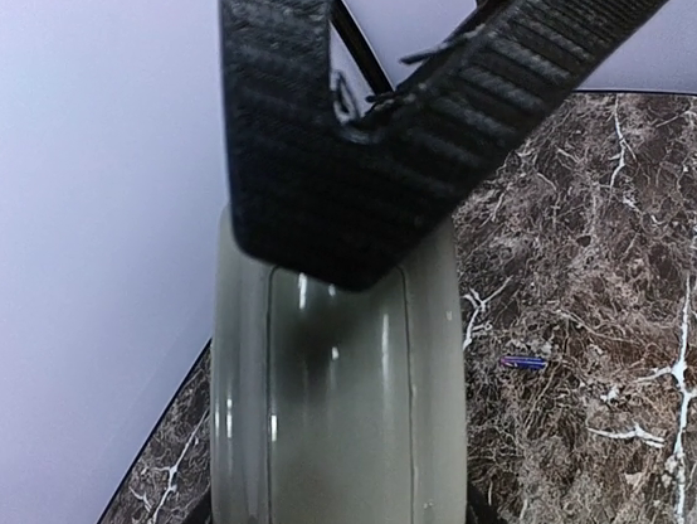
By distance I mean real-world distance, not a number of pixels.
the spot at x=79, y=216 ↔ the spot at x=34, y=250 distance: 3.0 inches
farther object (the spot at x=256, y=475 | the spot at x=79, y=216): the spot at x=79, y=216
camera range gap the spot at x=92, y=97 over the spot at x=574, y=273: 2.7 inches
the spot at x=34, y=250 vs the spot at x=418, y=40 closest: the spot at x=34, y=250
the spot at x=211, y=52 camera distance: 23.6 inches
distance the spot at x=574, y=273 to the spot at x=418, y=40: 21.5 inches
